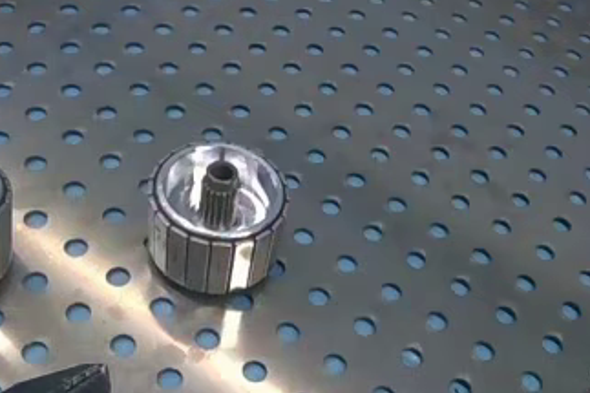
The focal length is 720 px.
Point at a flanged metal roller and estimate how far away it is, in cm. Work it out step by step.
Location: (216, 194)
Edges: (208, 292), (224, 145)
Apparent span = sqrt((224 - 208)^2 + (292 - 145)^2) = 148 px
Actual span ≈ 4.2 cm
Depth = focal length * actual span / apparent span = 720 * 4.2 / 148 = 20.4 cm
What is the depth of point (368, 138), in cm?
25.5
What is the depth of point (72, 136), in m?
0.233
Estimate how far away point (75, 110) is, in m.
0.237
